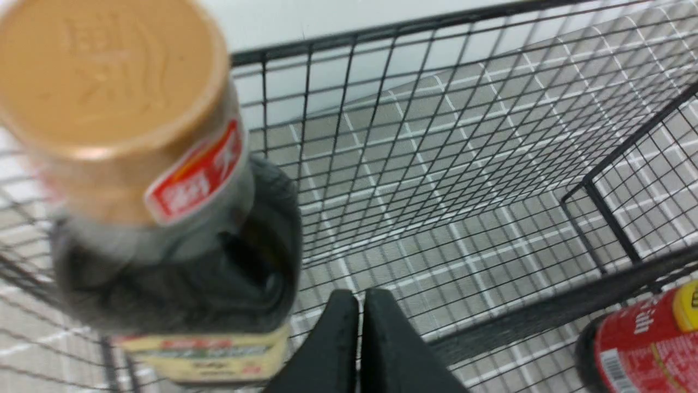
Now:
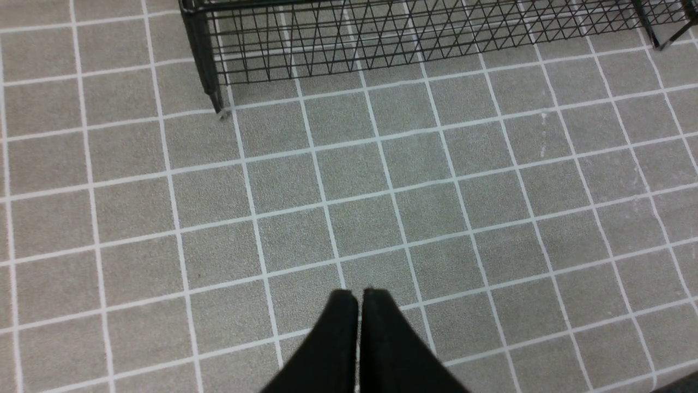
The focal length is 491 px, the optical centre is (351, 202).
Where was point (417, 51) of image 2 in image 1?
out of view
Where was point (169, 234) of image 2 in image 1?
out of view
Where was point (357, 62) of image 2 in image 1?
out of view
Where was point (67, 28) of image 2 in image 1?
out of view
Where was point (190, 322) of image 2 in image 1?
out of view
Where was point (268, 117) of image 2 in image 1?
out of view
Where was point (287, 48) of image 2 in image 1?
out of view
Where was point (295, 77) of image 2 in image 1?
out of view
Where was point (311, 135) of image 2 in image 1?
out of view
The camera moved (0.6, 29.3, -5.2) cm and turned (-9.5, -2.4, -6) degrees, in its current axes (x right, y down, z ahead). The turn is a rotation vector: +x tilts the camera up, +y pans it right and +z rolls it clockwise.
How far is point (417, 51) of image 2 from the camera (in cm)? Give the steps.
Same point in image 1: out of view, so can't triangulate
Depth ≈ 36.7 cm
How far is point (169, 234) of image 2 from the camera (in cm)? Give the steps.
Same point in image 1: out of view, so can't triangulate
Depth ≈ 31.2 cm
